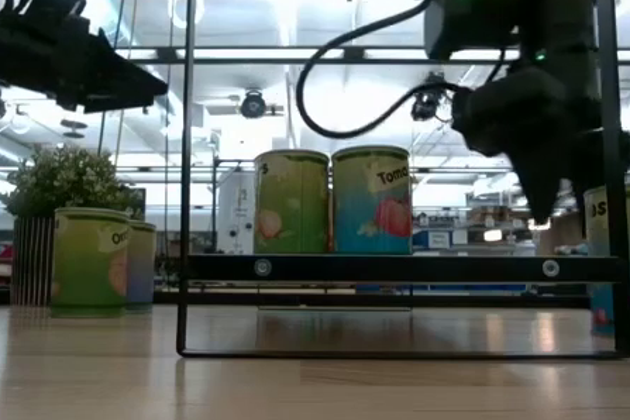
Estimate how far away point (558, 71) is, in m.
0.347
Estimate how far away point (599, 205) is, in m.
0.374
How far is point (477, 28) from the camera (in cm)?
36.3
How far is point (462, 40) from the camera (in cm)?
37.3
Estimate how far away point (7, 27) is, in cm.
41.0
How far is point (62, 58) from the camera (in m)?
0.372
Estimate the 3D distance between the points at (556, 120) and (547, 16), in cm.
11.2
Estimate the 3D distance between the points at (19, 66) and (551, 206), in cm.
46.0
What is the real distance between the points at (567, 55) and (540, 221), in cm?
13.1
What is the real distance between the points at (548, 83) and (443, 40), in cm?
11.3
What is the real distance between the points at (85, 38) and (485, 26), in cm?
32.2
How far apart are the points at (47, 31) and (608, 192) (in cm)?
50.5
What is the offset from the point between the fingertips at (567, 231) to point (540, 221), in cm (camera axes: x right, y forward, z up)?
-3.4, -2.6, 0.7
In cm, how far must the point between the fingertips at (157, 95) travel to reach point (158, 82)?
4.7
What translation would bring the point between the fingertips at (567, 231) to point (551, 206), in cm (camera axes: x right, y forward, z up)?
-3.0, -3.3, 1.7
